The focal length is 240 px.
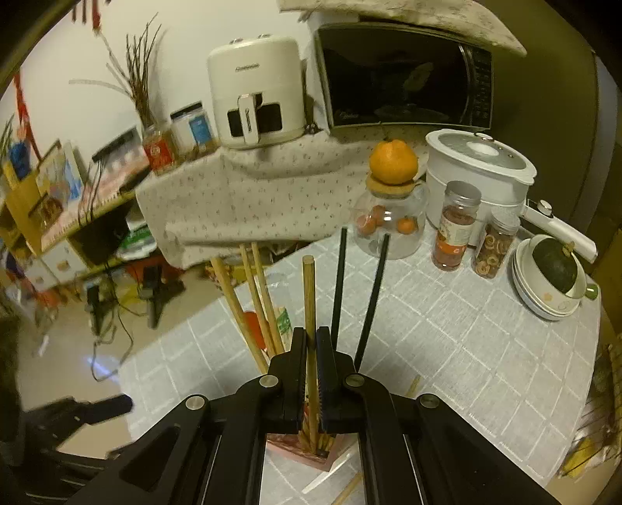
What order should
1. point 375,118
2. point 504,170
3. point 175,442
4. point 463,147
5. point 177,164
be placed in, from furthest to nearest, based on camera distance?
point 177,164 → point 375,118 → point 463,147 → point 504,170 → point 175,442

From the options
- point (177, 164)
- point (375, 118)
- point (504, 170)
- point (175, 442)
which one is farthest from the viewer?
point (177, 164)

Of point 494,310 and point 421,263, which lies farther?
point 421,263

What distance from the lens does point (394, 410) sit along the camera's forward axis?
6.1 cm

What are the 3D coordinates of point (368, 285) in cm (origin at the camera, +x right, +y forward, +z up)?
(9.1, 38.1, -2.0)

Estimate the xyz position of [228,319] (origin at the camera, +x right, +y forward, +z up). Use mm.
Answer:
(-139, 375, -75)

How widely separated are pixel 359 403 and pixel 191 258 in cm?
73.3

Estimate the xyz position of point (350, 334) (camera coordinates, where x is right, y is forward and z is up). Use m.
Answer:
(0.054, 0.329, -0.086)

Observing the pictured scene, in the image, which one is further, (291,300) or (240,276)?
(240,276)

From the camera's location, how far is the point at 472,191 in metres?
0.28

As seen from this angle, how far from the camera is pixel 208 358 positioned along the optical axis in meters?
0.33

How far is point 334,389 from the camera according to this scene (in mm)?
74

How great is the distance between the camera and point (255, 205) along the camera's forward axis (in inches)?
24.00

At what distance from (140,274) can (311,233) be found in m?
0.73

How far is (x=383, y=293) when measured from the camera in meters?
0.37

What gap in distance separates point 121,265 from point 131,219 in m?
0.26

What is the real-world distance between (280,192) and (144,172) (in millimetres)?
450

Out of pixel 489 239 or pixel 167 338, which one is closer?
pixel 489 239

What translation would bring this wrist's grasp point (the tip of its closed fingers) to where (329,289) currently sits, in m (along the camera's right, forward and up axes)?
(0.026, 0.259, 0.011)

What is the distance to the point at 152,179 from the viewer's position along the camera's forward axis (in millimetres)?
532

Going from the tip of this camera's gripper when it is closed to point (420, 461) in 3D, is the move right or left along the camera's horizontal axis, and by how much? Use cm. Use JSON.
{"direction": "right", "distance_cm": 3.0}

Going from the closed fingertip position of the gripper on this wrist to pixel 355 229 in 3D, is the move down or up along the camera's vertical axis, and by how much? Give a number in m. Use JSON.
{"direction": "up", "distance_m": 0.117}

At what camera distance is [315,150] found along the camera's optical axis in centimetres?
52.1

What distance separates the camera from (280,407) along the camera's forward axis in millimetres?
69

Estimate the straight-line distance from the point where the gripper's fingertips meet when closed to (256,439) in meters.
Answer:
0.08

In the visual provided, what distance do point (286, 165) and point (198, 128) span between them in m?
0.26
